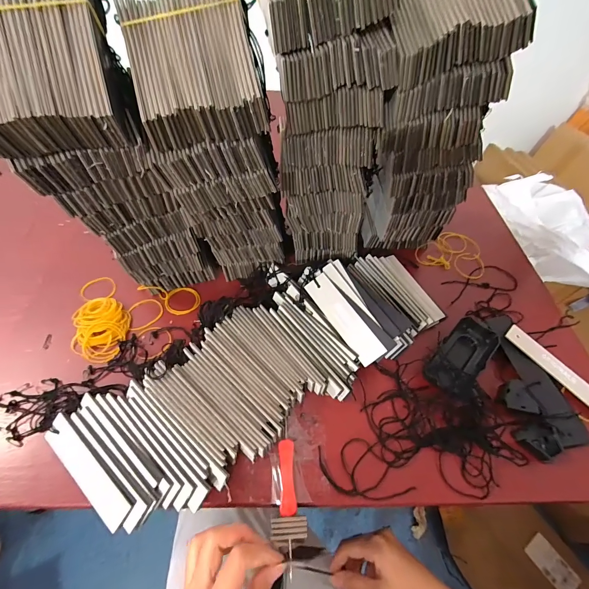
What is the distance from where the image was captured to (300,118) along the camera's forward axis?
0.288 metres

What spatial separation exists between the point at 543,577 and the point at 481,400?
89.0cm

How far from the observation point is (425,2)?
242 mm

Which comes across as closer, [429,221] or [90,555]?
[429,221]

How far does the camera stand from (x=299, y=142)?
30.6 cm

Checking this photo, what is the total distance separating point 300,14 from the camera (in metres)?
0.225

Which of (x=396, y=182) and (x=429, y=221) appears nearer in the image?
(x=396, y=182)

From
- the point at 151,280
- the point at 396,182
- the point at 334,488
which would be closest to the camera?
the point at 334,488

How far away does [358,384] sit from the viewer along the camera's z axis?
1.137 ft

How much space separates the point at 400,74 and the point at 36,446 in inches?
19.63

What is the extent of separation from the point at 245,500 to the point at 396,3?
1.514 ft

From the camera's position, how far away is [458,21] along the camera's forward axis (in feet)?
0.739

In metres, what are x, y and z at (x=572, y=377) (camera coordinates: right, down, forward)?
(0.332, 0.100, 0.359)

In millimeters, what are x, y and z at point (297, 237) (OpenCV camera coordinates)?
(5, -81, 426)

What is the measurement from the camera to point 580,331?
2.383 feet

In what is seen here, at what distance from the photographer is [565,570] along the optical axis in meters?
0.799

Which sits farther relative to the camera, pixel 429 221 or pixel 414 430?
pixel 429 221

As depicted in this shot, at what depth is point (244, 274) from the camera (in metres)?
0.443

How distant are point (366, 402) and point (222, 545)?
19.1 cm

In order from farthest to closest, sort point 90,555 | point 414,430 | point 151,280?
point 90,555 → point 151,280 → point 414,430

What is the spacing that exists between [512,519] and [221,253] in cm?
111.1

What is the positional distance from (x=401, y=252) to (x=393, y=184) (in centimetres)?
14.9

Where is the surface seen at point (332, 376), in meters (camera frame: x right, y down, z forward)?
(0.042, 0.090, 0.333)
